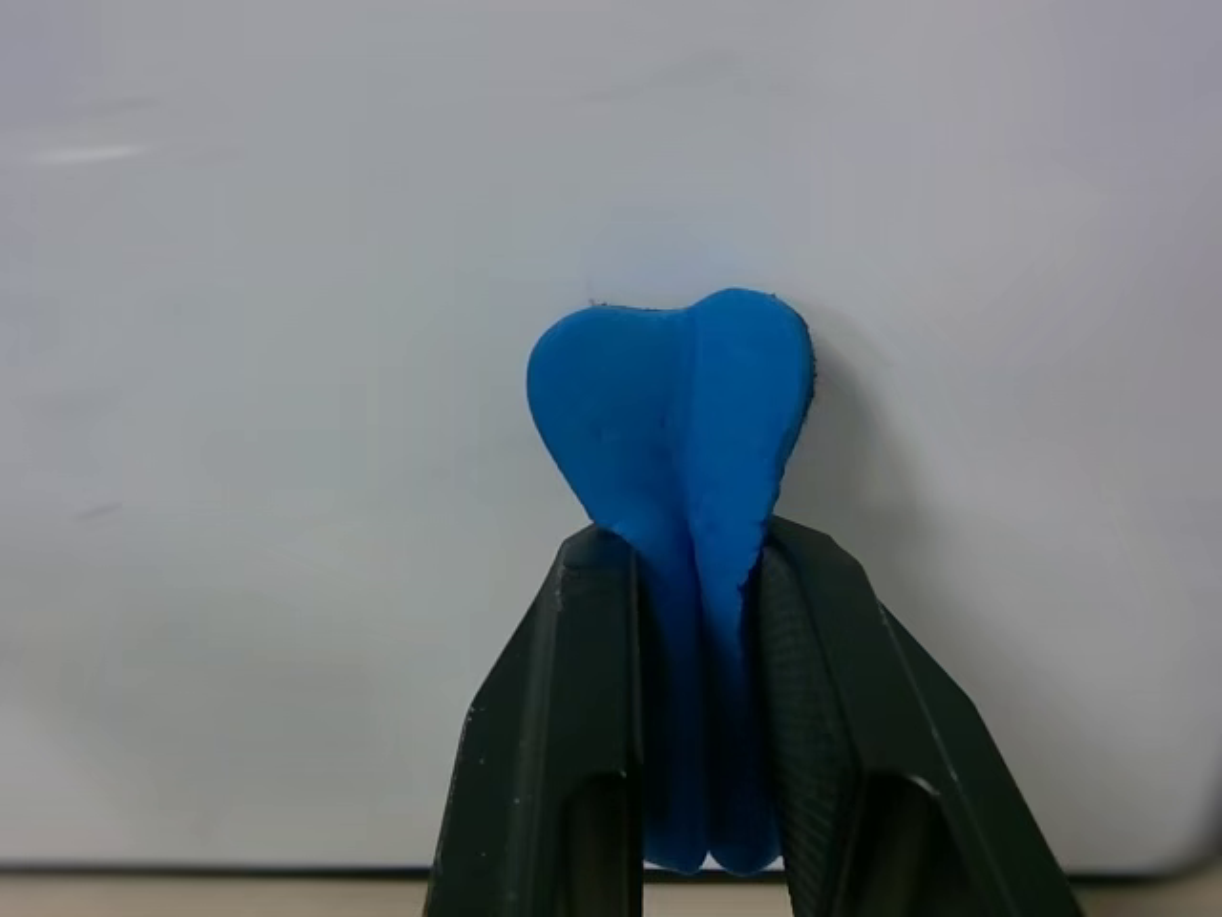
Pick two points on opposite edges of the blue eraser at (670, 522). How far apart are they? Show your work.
Real size ≈ 6.3 cm
Edges: (670, 312), (670, 866)
Size in the image = 866 − 312 = 554 px
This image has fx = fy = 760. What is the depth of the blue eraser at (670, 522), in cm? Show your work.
Distance from the camera = focal length × real size / size in the image = 760 × 6.3 / 554 = 8.6 cm
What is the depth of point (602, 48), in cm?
9.5
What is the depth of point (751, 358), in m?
0.088
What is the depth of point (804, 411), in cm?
8.6
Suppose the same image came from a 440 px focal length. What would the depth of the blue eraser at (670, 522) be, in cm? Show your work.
Distance from the camera = focal length × real size / size in the image = 440 × 6.3 / 554 = 5.0 cm
